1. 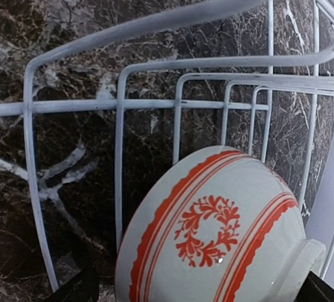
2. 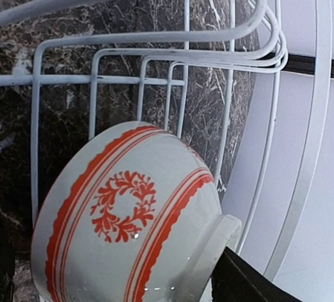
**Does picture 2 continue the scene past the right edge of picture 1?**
yes

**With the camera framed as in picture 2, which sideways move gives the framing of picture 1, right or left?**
left

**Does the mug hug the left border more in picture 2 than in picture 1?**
yes

